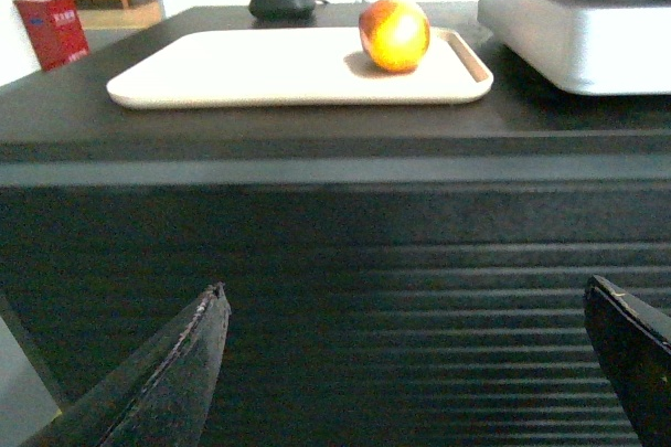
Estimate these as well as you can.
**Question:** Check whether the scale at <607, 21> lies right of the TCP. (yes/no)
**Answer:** Yes

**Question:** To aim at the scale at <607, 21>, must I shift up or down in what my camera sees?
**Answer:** Up

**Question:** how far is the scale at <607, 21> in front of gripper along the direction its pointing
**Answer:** 20.5 centimetres

